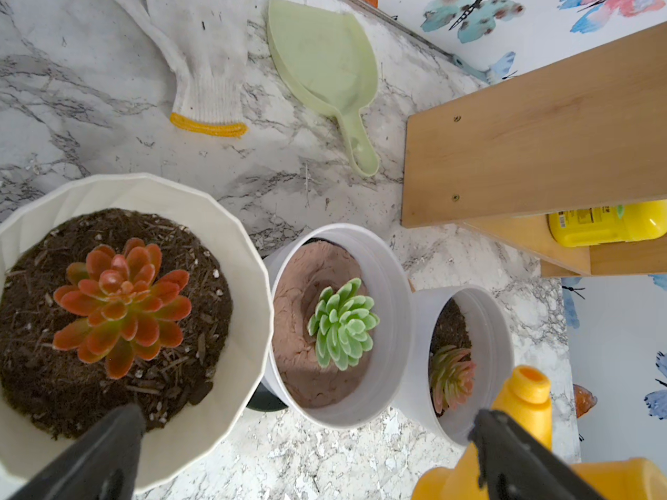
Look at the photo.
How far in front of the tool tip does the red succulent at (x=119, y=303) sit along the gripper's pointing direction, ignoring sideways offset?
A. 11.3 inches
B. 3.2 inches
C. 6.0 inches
B. 3.2 inches
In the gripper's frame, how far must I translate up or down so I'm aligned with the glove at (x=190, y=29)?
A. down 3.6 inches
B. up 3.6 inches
B. up 3.6 inches
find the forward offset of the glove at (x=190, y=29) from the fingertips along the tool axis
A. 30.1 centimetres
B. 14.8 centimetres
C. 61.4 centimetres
A. 30.1 centimetres
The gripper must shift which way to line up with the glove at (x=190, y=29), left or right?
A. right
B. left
B. left
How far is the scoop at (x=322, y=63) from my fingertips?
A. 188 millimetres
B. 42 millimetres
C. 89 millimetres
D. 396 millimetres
D. 396 millimetres
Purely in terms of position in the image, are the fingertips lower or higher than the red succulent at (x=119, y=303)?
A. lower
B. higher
A. lower
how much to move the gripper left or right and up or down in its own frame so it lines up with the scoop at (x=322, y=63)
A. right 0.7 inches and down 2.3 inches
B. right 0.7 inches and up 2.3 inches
B. right 0.7 inches and up 2.3 inches
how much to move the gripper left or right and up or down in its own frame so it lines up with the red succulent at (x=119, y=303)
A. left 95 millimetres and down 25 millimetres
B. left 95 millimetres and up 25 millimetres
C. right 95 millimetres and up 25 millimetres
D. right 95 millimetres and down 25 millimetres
A. left 95 millimetres and down 25 millimetres
